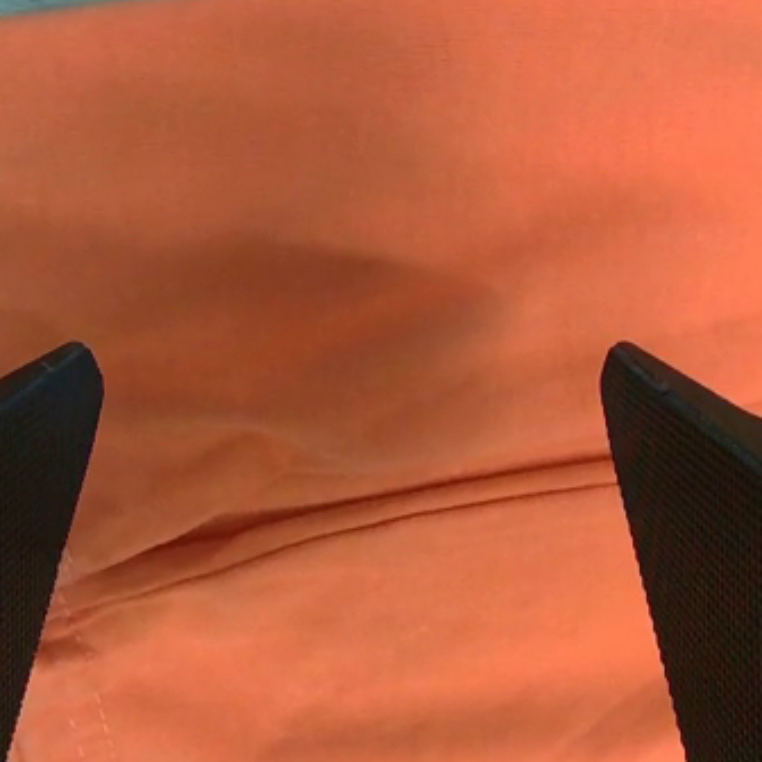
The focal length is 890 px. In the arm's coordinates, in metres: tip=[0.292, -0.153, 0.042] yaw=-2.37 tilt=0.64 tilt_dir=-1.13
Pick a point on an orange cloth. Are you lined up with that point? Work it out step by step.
Orange cloth: pixel (348, 221)
Where the gripper would land if lowered vertically: (319, 315)
Error right in the image ≈ 0.006 m
Error up in the image ≈ 0.018 m
Image right, in the arm's axes = (cos(yaw), sin(yaw)) = (cos(-2.37), sin(-2.37)) = (-0.717, -0.697)
Image up, in the arm's axes = (-sin(yaw), cos(yaw)) = (0.697, -0.717)
Move = error right · image right + error up · image up = 0.006 · (-0.717, -0.697) + 0.018 · (0.697, -0.717) = (0.008, -0.017) m
New position = tip + move = (0.292, -0.153) + (0.008, -0.017) = (0.300, -0.170) m
Length of the move = √(0.008² + (-0.017)²) = 0.019 m
Lined up (within 0.02 m)? 0.019 < 0.02, so yes
